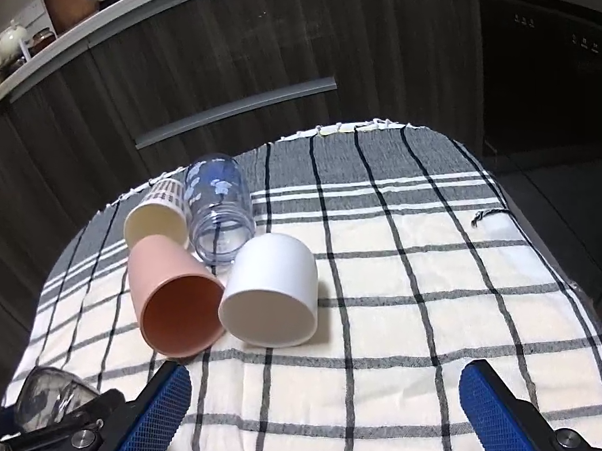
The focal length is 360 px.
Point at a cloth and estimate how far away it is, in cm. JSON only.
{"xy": [406, 331], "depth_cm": 24.0}
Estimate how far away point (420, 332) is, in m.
0.236
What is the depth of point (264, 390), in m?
0.231
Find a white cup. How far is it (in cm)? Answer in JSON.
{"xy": [271, 294], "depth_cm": 21.2}
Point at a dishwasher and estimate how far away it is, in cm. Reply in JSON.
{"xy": [579, 61], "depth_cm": 40.3}
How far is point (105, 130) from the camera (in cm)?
80.5
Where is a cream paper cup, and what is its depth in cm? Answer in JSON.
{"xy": [156, 216], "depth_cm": 32.0}
